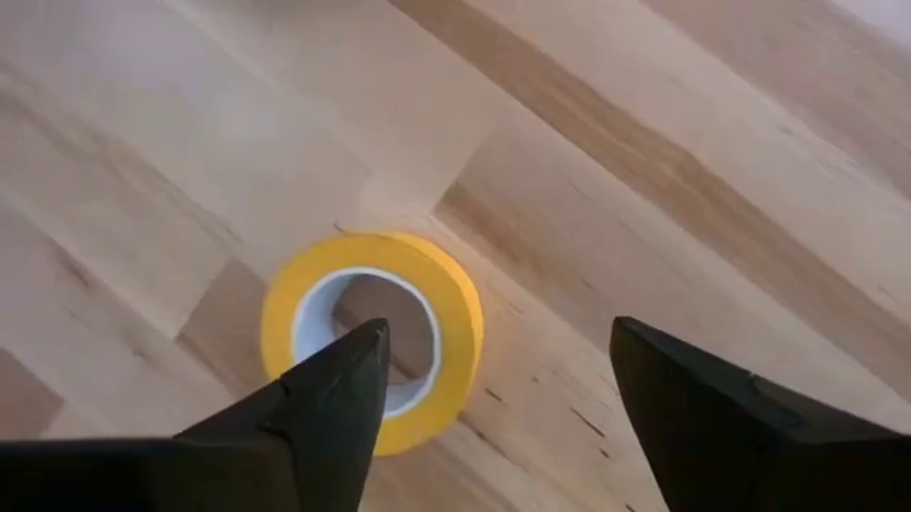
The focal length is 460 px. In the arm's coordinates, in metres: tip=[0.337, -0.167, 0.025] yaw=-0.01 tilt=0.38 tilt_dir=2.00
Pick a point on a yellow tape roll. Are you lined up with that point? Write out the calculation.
Yellow tape roll: pixel (459, 330)
Going straight down, the gripper lands at: (516, 314)
Error right in the picture: about -0.014 m
Error up in the picture: about -0.001 m
Picture right, in the arm's axes = (cos(yaw), sin(yaw)) = (cos(-0.01), sin(-0.01)) = (1.000, -0.010)
Picture up, in the arm's axes = (-sin(yaw), cos(yaw)) = (0.010, 1.000)
Move = error right * picture right + error up * picture up = -0.014 * (1.000, -0.010) + (-0.001) * (0.010, 1.000) = (-0.014, -0.001) m
Goal = tip + move = (0.337, -0.167) + (-0.014, -0.001) = (0.323, -0.168) m
Length of the move = sqrt((-0.014)^2 + (-0.001)^2) = 0.014 m
Lined up (within 0.02 m)? 0.014 < 0.02, so yes
